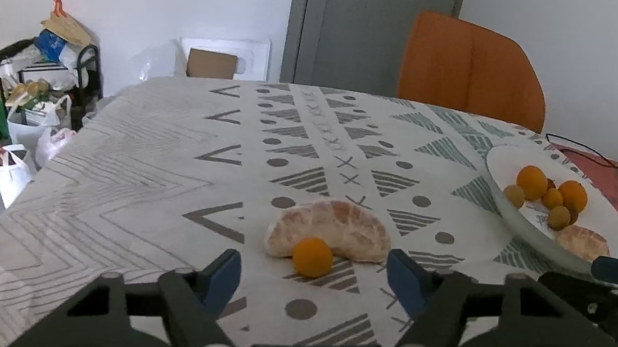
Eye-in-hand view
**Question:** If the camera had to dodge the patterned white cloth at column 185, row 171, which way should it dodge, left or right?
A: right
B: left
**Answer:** A

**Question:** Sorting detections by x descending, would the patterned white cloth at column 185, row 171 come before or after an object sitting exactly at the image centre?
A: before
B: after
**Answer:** B

